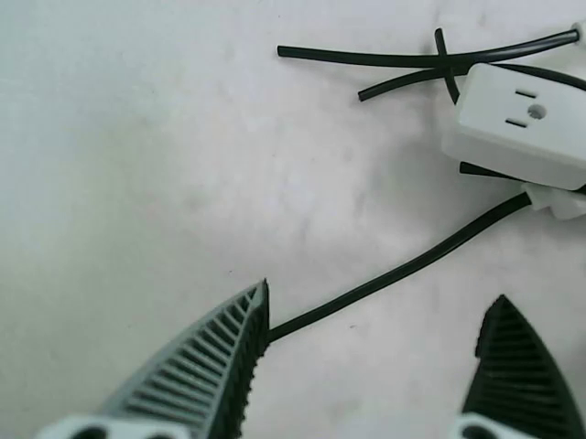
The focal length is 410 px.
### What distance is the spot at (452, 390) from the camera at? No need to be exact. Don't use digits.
Sixteen centimetres

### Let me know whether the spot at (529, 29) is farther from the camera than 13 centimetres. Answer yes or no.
Yes

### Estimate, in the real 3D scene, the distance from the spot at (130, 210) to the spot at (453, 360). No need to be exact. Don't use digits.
Fifteen centimetres

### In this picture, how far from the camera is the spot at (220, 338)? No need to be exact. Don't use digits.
Ten centimetres

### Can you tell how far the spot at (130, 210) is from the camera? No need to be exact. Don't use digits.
Nineteen centimetres

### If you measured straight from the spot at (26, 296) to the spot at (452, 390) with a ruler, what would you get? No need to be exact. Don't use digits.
Nineteen centimetres

